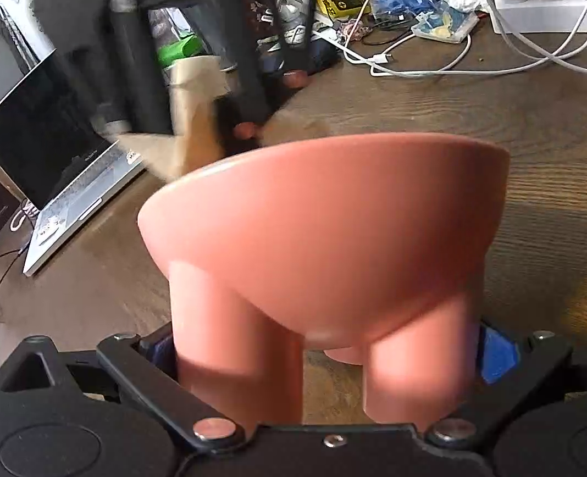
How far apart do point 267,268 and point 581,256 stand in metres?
0.183

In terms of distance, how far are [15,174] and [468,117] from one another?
0.826m

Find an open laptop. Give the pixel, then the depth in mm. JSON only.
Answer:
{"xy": [60, 168], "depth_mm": 748}

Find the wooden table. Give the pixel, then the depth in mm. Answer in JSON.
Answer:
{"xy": [572, 178], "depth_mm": 211}

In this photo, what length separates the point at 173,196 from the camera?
0.092 metres

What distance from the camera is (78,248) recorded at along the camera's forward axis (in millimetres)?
535

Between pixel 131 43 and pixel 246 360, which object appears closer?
pixel 246 360

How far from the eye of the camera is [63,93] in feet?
2.247

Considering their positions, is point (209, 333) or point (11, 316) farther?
point (11, 316)

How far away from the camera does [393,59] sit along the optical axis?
0.422 m

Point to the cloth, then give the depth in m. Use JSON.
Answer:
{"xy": [195, 107], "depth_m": 0.210}

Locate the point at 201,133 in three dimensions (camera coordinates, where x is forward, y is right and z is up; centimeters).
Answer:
(21.8, -5.1, 5.7)

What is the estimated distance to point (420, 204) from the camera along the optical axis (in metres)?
0.082

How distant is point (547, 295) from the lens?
7.06 inches

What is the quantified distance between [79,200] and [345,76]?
0.480 m

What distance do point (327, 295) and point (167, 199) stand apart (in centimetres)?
4.4

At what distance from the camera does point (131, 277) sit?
0.397 meters

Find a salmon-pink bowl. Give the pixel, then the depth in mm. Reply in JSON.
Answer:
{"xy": [325, 229], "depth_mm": 83}

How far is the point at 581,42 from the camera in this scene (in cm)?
28.4

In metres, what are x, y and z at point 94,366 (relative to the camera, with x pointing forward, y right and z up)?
(0.092, -0.051, -0.033)
